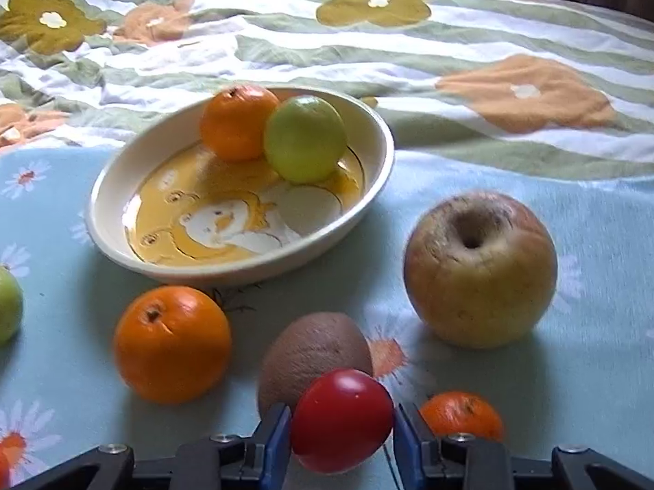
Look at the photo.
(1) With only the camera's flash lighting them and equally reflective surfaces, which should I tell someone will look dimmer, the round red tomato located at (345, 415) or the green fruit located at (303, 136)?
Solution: The green fruit.
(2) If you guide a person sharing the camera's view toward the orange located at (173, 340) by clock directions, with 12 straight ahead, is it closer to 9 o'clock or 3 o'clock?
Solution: 9 o'clock.
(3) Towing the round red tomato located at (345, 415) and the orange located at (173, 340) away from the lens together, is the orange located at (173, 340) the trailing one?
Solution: No.
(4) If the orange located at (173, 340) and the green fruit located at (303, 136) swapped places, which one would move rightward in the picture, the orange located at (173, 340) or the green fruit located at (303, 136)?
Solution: The orange.
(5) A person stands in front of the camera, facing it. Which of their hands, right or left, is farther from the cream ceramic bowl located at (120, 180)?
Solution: Left.
